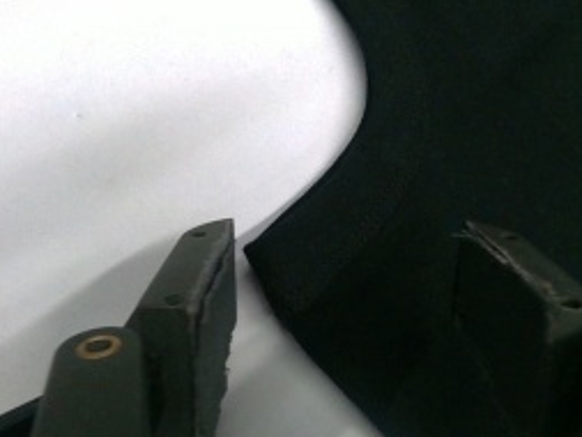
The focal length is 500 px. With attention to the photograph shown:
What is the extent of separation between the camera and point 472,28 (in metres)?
0.159

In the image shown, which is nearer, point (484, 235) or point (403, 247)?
point (484, 235)

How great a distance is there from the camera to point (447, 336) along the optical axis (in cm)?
11.3

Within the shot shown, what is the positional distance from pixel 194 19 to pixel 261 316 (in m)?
0.088

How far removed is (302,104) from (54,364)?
9.7 cm

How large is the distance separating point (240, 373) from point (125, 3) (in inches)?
4.20

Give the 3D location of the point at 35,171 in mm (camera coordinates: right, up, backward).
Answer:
(-59, 11, -116)

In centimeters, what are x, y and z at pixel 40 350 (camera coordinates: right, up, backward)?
(-5.0, -2.6, -10.0)

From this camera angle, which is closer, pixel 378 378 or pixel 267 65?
pixel 378 378

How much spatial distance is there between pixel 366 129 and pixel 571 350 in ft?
0.262

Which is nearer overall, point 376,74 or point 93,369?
point 93,369

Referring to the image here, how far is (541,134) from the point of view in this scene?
0.146m

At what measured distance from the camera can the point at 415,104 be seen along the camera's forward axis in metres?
0.141

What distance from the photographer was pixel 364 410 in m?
0.105

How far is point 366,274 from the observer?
116mm

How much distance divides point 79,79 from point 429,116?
0.094 m

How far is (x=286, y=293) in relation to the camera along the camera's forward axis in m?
0.112

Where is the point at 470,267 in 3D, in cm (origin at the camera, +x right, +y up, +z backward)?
(3.3, -0.9, -9.2)

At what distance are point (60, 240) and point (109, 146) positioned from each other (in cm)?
2.6

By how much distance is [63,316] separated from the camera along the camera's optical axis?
0.104m

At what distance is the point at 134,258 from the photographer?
0.112 meters

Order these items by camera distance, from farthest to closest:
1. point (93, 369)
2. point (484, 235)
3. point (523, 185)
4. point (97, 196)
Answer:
point (523, 185), point (97, 196), point (484, 235), point (93, 369)

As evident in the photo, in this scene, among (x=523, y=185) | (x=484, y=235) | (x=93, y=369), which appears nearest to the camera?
(x=93, y=369)
